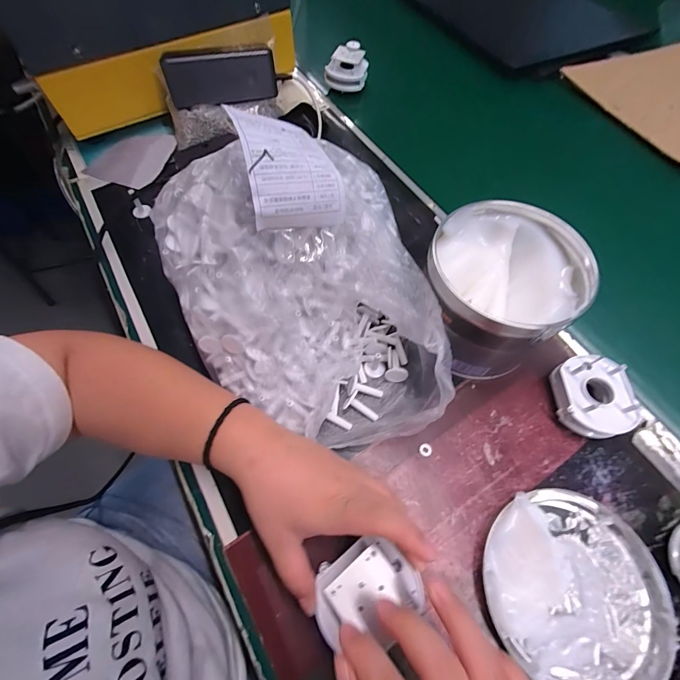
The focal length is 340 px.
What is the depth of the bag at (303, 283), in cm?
28.3
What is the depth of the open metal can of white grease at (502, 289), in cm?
31.1
